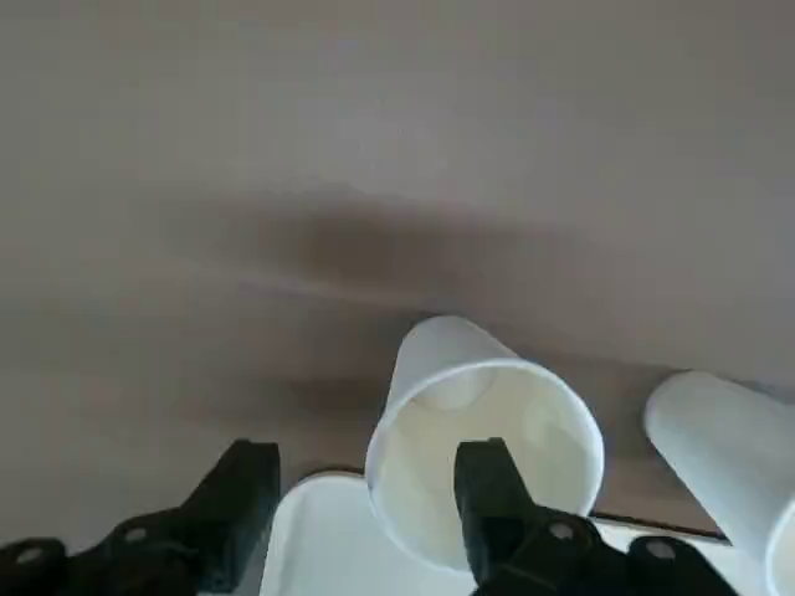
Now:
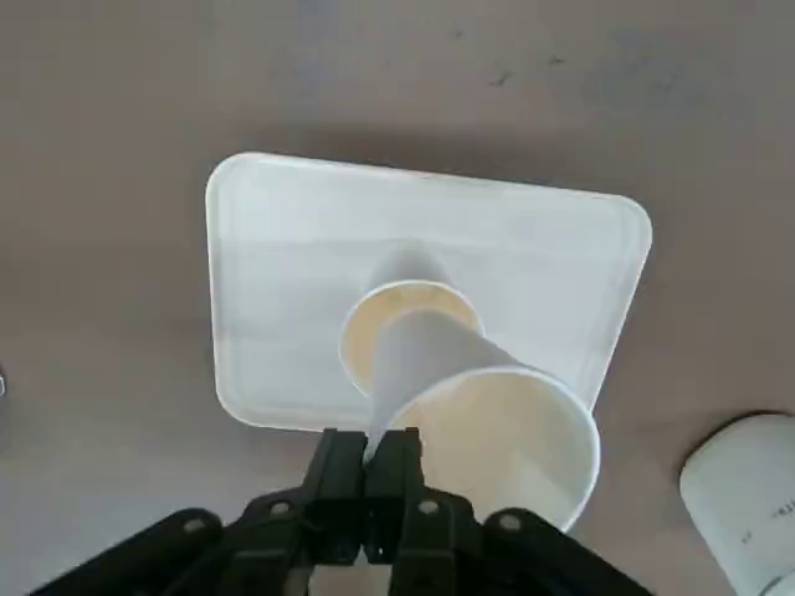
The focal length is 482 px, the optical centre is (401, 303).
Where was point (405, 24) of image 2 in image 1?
[530, 360]
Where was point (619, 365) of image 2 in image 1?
out of view
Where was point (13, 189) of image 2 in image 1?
[33, 481]
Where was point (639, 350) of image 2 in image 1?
out of view
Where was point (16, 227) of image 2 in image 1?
[22, 523]
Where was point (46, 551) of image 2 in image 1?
out of view
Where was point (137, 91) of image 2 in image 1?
[215, 395]
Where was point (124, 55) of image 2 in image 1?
[210, 359]
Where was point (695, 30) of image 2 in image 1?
out of view
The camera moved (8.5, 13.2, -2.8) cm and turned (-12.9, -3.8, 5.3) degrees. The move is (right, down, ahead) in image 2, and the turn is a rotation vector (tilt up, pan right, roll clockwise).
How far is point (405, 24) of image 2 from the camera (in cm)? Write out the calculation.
Match in image 1: (530, 360)
Lens distortion: small
Corrected for the turn = (530, 360) rotated by (12.9, 3.8, -5.3) degrees = (565, 237)
Parallax in y = 237 − 24 = 213 px
Pixels from centre = 237 − 303 = -66 px
Depth = (focal length × move down − pixels from centre × move ahead) / parallax = (482 × 13.2 − (-66) × (-2.8)) / 213 = (6362.4 − 184.8) / 213 = 6177.6 / 213 = 29.0 cm
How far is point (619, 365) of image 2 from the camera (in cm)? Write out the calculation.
Match in image 1: out of view, so can't triangulate
Depth by eye ≈ 38.7 cm
